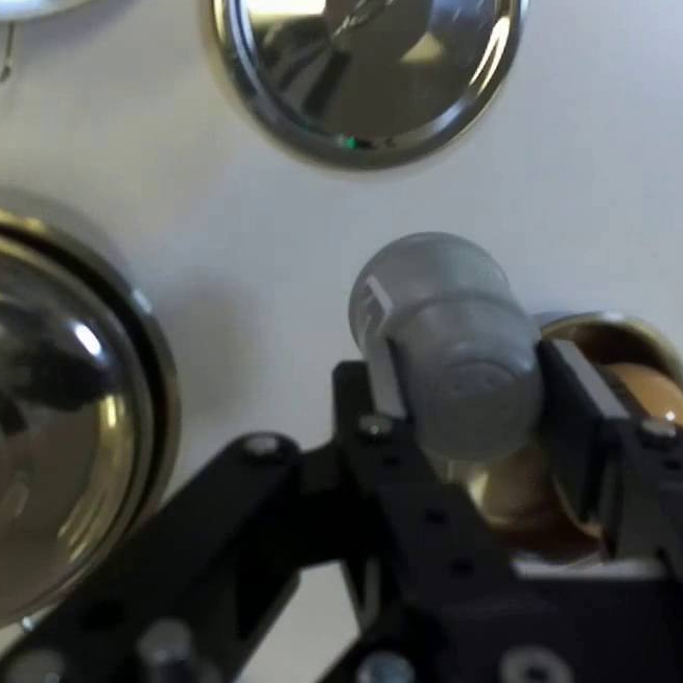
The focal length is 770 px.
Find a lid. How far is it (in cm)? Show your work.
Pixel: (369, 18)
Edge pixels: (224, 49), (515, 49)
Apparent span = 515 - 224 = 291 px
Real span ≈ 9.2 cm
Depth = focal length · real span / apparent span = 770 · 9.2 / 291 = 24.3 cm
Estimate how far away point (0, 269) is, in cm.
15.4
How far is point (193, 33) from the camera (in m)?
0.219
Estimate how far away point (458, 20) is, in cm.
23.6
